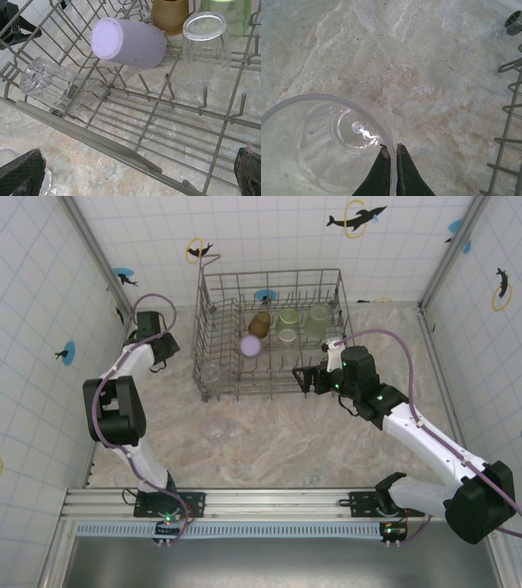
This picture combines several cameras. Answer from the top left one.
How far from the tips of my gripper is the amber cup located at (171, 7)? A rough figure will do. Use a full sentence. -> The straight-line distance between the gripper tips and the amber cup located at (171, 7) is 30 centimetres.
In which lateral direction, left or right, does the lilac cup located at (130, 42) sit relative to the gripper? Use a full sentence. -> In this image, the lilac cup located at (130, 42) sits on the gripper's left.
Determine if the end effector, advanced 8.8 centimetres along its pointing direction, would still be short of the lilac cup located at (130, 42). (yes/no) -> Yes
